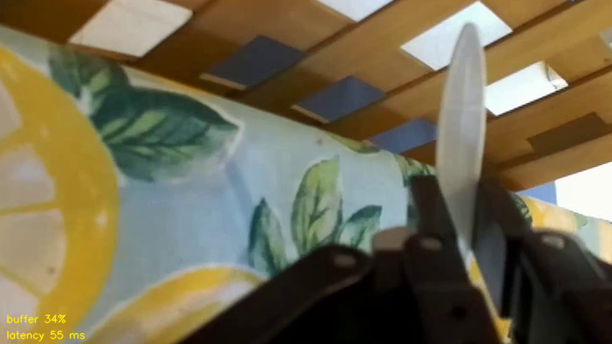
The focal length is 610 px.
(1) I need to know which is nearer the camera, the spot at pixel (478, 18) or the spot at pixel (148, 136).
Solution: spot at pixel (148, 136)
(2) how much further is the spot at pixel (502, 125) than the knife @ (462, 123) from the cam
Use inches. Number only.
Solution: 6.4
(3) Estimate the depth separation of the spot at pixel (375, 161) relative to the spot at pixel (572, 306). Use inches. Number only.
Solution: 5.7
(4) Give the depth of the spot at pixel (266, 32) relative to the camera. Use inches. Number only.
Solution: 9.0
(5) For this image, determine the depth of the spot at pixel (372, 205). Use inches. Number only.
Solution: 9.2
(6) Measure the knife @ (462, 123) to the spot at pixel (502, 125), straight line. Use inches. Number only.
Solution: 6.9
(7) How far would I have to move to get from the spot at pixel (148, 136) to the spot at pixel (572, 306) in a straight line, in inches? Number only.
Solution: 4.4
